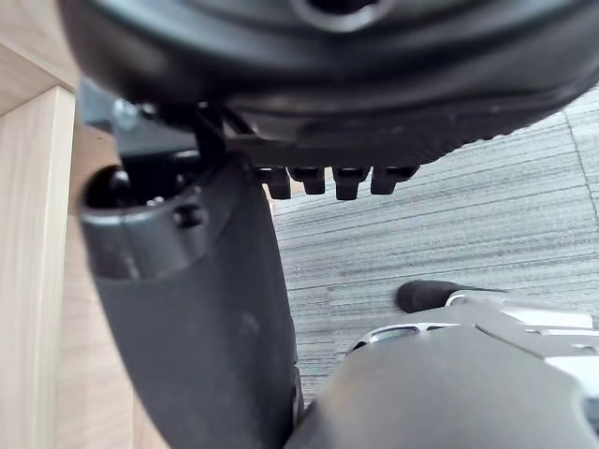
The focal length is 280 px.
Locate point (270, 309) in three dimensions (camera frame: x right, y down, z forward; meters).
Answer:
(-0.009, 0.020, 0.067)

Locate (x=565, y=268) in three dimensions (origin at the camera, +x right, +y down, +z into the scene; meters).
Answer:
(0.446, 0.075, 0.485)

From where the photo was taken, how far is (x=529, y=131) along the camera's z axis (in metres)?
0.535

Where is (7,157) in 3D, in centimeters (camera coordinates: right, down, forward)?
(-27.0, -6.1, 24.6)

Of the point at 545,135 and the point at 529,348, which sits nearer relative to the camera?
the point at 529,348

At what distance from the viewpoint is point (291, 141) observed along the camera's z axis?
0.064 m

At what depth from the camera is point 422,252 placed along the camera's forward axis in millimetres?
559

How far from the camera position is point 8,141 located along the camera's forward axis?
0.249 metres

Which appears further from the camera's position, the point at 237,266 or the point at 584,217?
the point at 584,217

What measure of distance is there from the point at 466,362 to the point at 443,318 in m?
0.111

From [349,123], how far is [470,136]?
3.0cm

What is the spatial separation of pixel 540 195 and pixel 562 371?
1.899 ft

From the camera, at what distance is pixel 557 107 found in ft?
0.184

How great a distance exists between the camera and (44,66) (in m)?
0.220

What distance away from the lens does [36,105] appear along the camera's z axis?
0.245 m

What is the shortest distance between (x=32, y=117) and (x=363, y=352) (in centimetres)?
33.3

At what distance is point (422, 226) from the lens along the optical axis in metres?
0.567

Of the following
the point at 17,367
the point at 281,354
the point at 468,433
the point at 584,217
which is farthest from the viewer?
the point at 584,217

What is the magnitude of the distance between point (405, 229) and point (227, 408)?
55.8 cm

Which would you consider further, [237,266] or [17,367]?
[17,367]

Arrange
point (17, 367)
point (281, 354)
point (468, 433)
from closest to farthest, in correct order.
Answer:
point (468, 433) < point (281, 354) < point (17, 367)

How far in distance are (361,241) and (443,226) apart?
16.0 cm

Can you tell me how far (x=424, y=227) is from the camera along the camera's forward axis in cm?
56.5
